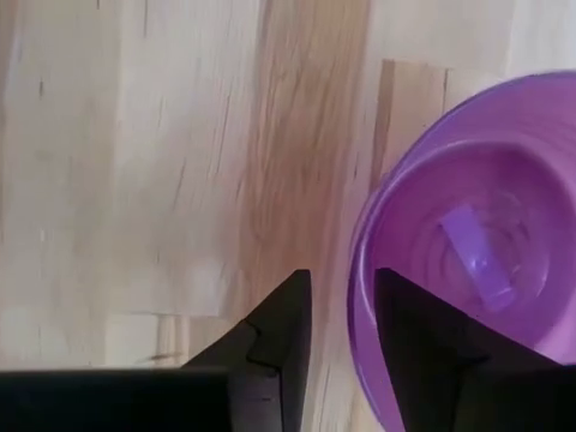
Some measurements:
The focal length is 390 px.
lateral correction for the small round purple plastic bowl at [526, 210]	right
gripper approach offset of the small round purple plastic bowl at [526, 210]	4.1 cm
